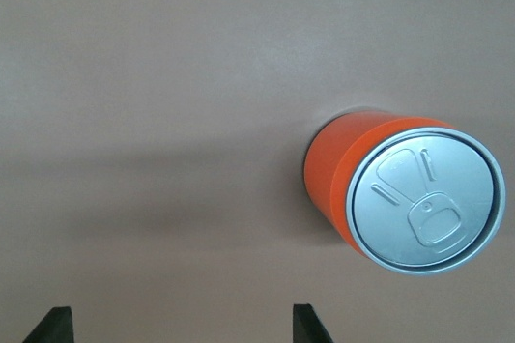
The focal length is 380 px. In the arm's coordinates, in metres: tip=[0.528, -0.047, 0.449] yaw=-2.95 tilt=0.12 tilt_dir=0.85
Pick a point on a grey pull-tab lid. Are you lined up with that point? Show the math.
Grey pull-tab lid: pixel (427, 200)
Where the gripper would land: (225, 158)
Offset right in the picture ≈ 0.224 m
Offset up in the picture ≈ -0.015 m
Picture right, in the arm's axes = (cos(yaw), sin(yaw)) = (cos(-2.95), sin(-2.95)) = (-0.982, -0.190)
Picture up, in the arm's axes = (-sin(yaw), cos(yaw)) = (0.190, -0.982)
Move = offset right · picture right + offset up · picture up = 0.224 · (-0.982, -0.190) + (-0.015) · (0.190, -0.982) = (-0.223, -0.028) m
New position = tip + move = (0.528, -0.047) + (-0.223, -0.028) = (0.305, -0.075) m
Distance to move = √((-0.223)² + (-0.028)²) = 0.225 m
Lined up (within 0.02 m)? 0.225 ≥ 0.02, so no
